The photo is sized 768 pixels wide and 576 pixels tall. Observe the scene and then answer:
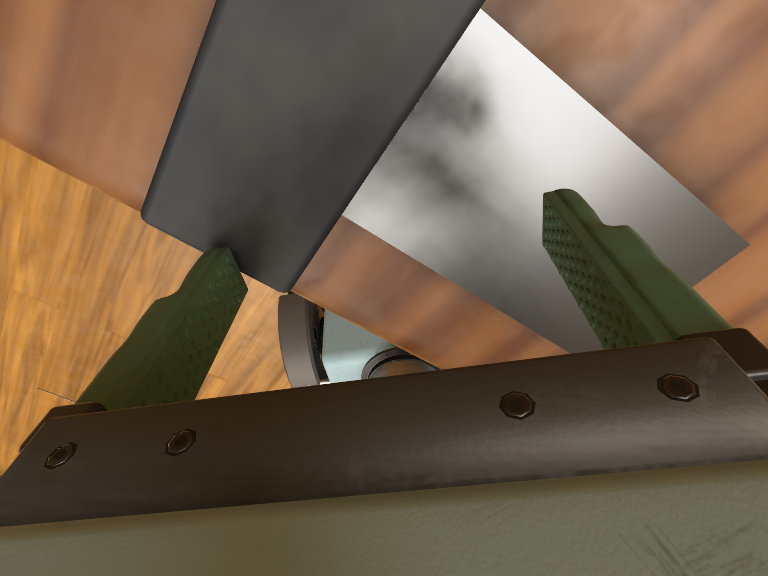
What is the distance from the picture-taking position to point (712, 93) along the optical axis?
0.208 m

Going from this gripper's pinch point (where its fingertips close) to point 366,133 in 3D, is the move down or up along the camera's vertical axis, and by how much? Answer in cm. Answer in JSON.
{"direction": "up", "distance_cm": 3.2}

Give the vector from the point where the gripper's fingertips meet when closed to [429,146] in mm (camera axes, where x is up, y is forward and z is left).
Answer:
(52, 50, -22)

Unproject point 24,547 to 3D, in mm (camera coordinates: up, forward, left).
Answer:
(-33, 54, 46)

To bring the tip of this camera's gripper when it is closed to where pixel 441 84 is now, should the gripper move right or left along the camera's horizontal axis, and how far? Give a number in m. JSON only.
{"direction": "right", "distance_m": 0.025}

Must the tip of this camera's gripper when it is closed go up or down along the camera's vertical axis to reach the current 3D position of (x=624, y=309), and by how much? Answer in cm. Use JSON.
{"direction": "down", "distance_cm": 2.0}

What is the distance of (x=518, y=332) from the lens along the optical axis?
0.983ft

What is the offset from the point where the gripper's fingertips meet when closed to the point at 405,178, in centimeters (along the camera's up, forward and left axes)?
(3.9, 6.0, -1.1)

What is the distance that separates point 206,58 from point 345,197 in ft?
0.181

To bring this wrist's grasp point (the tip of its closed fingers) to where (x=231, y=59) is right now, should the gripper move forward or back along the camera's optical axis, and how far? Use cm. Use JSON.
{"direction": "back", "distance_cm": 3.3}

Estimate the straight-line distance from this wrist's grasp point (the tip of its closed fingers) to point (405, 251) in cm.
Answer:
8.5

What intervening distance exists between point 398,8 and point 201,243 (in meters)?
0.100

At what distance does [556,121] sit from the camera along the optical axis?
0.194 meters

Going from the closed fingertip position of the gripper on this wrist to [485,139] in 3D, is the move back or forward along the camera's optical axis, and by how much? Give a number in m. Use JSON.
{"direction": "forward", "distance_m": 0.048}

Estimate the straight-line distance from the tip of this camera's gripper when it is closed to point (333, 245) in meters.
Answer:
0.117

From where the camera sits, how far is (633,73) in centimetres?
20.4

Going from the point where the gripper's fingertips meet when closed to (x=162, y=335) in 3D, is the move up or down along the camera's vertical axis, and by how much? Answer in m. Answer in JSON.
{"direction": "down", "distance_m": 0.028}

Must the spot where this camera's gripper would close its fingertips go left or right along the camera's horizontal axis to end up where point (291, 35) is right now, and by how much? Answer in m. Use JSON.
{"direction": "left", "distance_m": 0.025}

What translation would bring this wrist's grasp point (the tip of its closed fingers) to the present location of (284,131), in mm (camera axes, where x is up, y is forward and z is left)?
(32, -22, 30)

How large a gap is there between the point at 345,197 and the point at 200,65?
0.182 feet
